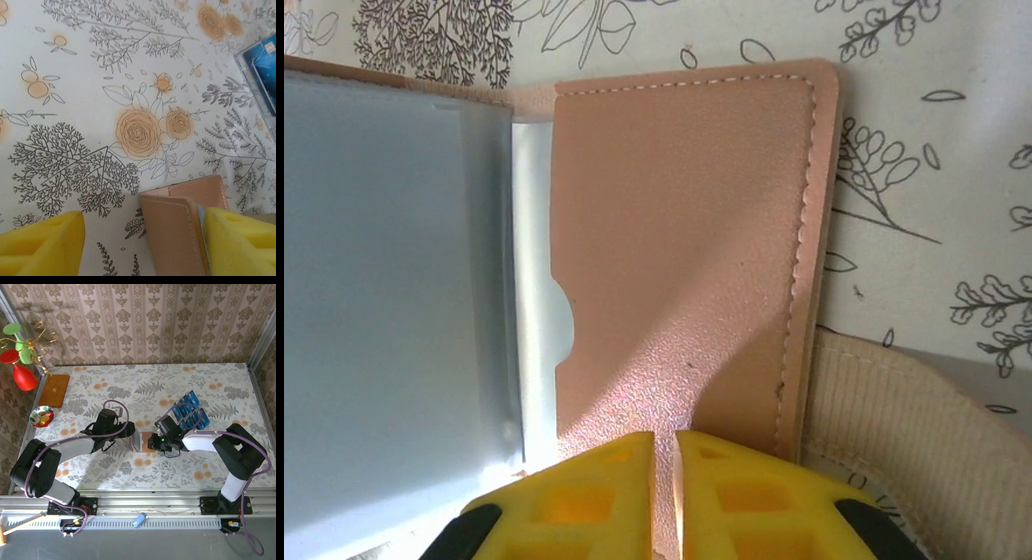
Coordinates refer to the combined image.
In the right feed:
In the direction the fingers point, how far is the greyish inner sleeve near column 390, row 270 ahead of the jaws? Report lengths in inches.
0.5
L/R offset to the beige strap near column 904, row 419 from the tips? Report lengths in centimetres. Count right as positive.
3.6
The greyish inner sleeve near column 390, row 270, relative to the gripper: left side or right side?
left
